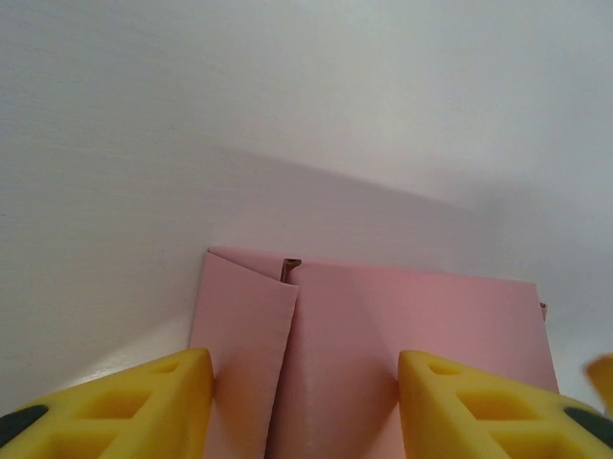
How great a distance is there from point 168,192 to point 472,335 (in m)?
0.114

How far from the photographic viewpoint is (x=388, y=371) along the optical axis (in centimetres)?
9.8

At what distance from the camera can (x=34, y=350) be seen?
8.9cm

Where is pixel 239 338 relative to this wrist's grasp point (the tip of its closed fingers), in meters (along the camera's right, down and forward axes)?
(-0.018, -0.007, 0.001)

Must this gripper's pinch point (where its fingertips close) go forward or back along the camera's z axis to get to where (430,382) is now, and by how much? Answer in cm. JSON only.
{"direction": "back", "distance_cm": 2.0}

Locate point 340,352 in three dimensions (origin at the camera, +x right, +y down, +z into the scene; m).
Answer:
(0.009, 0.029, 0.089)

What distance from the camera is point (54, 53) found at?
82 millimetres

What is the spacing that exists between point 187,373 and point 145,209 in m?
0.046

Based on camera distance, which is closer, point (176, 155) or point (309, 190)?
point (176, 155)

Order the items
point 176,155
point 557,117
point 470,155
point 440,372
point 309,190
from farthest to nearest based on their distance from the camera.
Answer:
point 557,117, point 470,155, point 309,190, point 176,155, point 440,372

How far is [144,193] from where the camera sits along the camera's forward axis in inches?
3.90

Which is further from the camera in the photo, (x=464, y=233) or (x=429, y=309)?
(x=464, y=233)

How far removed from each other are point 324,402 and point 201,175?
0.069 meters

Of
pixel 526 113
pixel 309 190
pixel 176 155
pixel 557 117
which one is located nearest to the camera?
pixel 176 155

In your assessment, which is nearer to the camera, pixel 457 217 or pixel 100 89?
pixel 100 89

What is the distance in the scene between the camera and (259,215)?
4.85 inches

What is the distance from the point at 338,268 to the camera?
96mm

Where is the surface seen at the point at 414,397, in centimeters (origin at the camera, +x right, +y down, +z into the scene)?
(2.4, 3.6, 8.0)

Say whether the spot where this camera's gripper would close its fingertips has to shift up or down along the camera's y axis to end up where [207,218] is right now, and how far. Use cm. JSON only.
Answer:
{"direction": "up", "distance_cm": 3.8}

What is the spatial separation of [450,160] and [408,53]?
2.39 inches

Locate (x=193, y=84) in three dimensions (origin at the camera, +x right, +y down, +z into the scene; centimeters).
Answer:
(-3.0, -4.0, 10.3)

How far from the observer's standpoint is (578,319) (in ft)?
1.273

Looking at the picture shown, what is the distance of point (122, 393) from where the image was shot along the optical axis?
0.070m

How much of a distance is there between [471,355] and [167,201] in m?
0.114

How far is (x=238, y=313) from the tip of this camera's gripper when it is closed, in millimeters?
23

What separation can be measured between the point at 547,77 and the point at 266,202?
24.1 centimetres

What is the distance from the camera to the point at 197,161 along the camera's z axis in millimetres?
107
